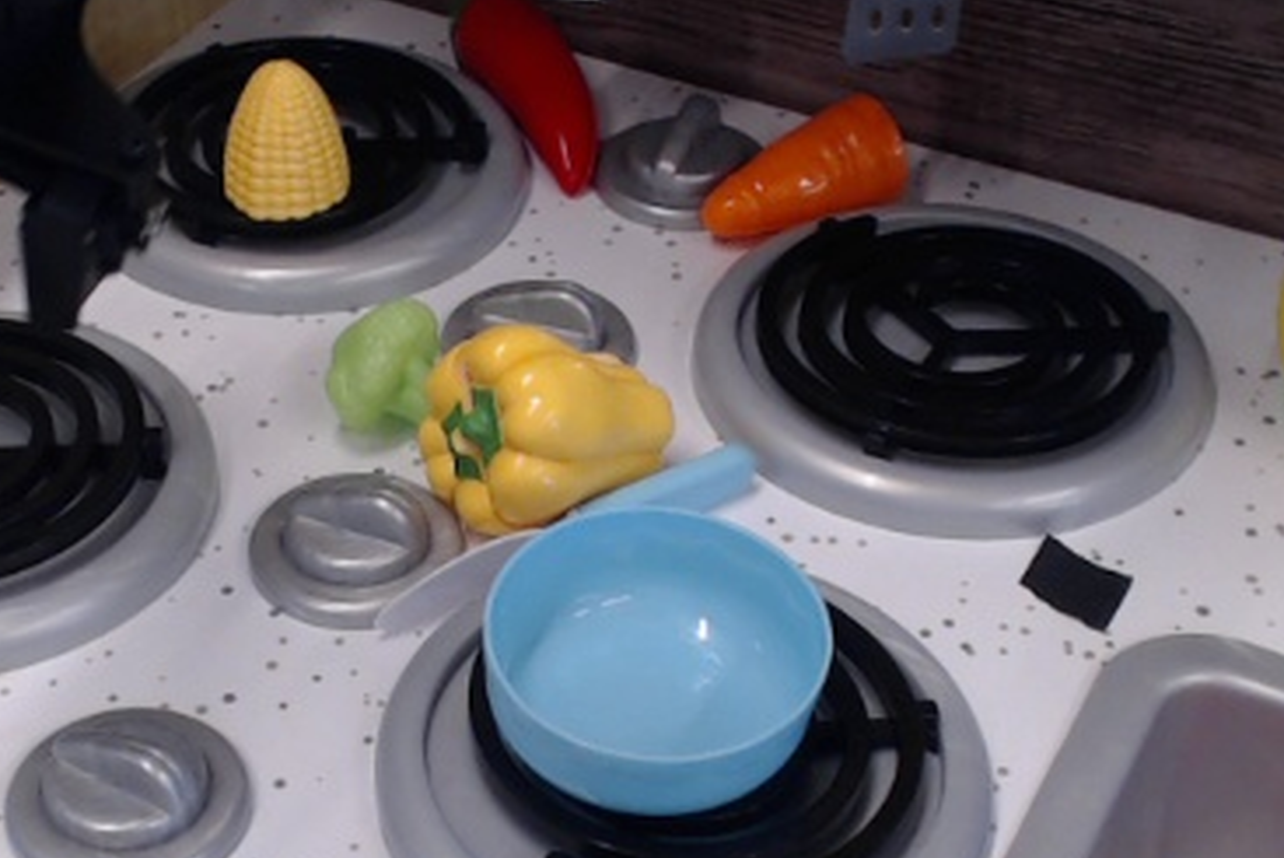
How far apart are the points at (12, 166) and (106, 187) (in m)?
0.023
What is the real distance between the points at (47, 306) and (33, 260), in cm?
1.8
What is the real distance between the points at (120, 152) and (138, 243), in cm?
2.6
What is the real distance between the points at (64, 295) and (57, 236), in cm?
2.3
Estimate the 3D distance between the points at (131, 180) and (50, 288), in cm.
4.7
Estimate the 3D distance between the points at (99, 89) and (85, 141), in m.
0.015
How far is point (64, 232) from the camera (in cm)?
46.3
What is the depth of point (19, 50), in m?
0.451
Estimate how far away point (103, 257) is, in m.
0.507
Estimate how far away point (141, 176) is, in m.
0.450
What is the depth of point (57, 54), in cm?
45.9
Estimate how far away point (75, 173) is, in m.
0.459
